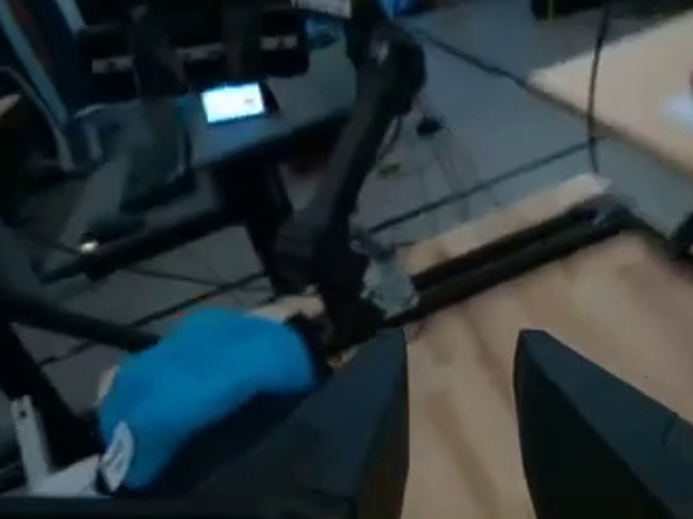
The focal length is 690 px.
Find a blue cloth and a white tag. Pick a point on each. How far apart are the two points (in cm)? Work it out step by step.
Blue cloth: pixel (232, 354), depth ≈ 57.7 cm
White tag: pixel (114, 465), depth ≈ 54.7 cm
Offset across the image ≈ 12.2 cm
Depth offset = 57.7 − 54.7 = 3.0 cm
Distance = √(offset across the image² + depth offset²) = √(12.2² + 3.0²) = 12.6 cm
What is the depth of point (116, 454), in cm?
54.5
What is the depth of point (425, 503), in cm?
58.6
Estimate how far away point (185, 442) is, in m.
0.532
